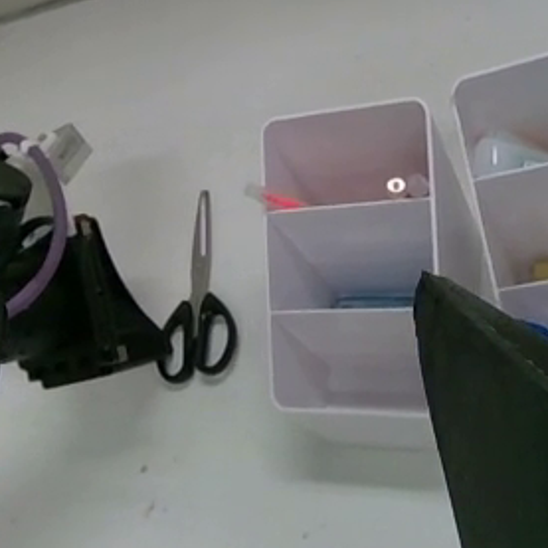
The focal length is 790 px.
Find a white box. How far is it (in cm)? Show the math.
Location: (343, 363)
Opposite edges: (368, 105), (381, 445)
Size in pixels = √((381 - 368)² + (445 - 105)²) = 340 px
True size ≈ 18.8 cm
Depth = focal length × true size / size in pixels = 790 × 18.8 / 340 = 43.7 cm
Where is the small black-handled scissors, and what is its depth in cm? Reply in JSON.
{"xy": [198, 317], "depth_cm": 55.4}
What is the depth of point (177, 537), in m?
0.480
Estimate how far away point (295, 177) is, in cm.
45.8
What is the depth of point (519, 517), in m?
0.095
